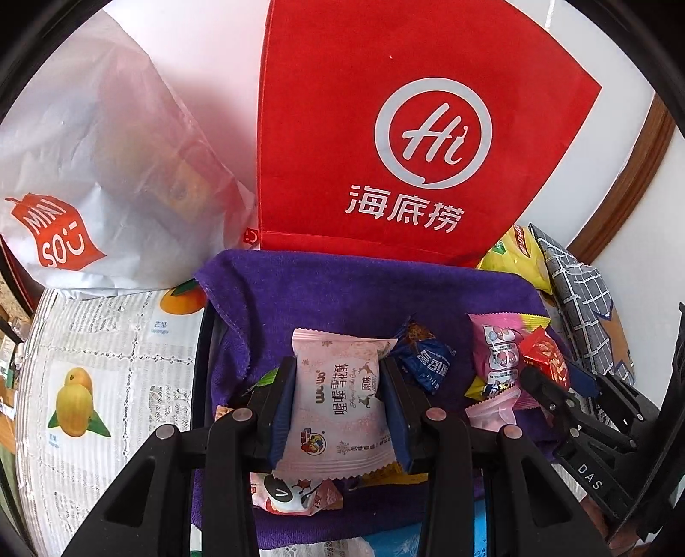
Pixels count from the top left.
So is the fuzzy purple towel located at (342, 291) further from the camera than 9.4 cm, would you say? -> yes
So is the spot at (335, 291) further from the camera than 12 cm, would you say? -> yes
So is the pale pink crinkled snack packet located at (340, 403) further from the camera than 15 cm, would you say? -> no
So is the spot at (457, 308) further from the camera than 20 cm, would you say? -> yes
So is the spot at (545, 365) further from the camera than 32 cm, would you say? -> no
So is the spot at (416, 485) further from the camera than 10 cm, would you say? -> yes
